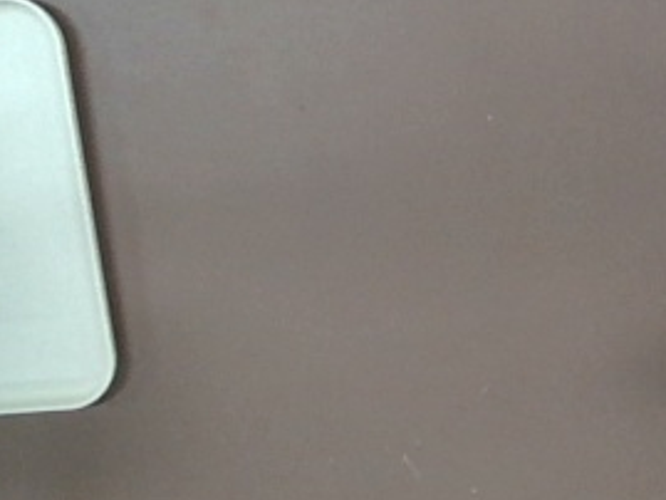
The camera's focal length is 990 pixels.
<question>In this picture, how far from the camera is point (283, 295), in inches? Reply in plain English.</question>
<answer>From where the picture was taken, point (283, 295) is about 24.9 inches away.</answer>
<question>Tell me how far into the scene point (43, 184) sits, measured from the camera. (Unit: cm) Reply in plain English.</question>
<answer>The z-distance from the camera to point (43, 184) is 65.1 centimetres.</answer>
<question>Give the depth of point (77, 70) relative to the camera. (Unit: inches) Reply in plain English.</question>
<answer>In this image, the depth of point (77, 70) is roughly 24.9 inches.</answer>
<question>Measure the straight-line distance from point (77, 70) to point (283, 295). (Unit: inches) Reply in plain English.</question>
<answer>The vector from point (77, 70) to point (283, 295) has a length of 7.3 inches.</answer>
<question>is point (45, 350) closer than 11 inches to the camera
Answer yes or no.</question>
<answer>no</answer>
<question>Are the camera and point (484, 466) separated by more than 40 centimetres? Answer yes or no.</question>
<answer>yes</answer>
